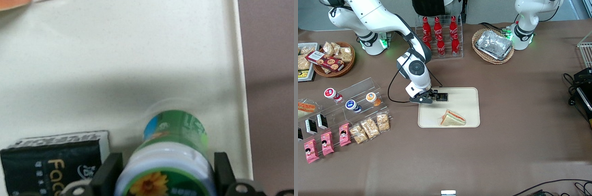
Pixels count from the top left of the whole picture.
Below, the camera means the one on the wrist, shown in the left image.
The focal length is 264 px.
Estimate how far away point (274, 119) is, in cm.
21.7
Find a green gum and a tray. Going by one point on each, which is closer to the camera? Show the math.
Green gum: pixel (166, 192), depth ≈ 13.1 cm
Tray: pixel (135, 37), depth ≈ 20.2 cm
Depths: 13.1 < 20.2
Answer: green gum
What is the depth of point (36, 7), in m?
0.198
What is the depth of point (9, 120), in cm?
21.1
